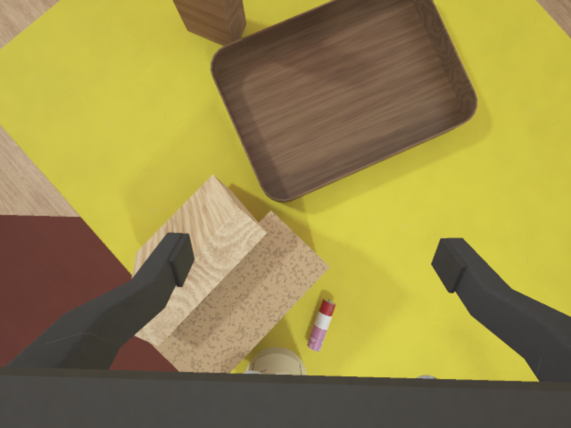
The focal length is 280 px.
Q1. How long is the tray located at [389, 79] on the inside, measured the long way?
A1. 231mm.

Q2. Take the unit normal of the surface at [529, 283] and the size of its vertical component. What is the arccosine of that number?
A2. 0°.

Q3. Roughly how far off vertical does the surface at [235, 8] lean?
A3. 0°.

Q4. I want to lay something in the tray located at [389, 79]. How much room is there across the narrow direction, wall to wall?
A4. 163mm.

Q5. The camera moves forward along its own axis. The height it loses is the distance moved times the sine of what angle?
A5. 88°.

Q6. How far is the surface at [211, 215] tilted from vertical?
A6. 30°.

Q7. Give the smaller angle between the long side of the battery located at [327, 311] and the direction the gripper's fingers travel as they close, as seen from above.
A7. 71°.

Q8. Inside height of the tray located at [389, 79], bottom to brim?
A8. 23mm.

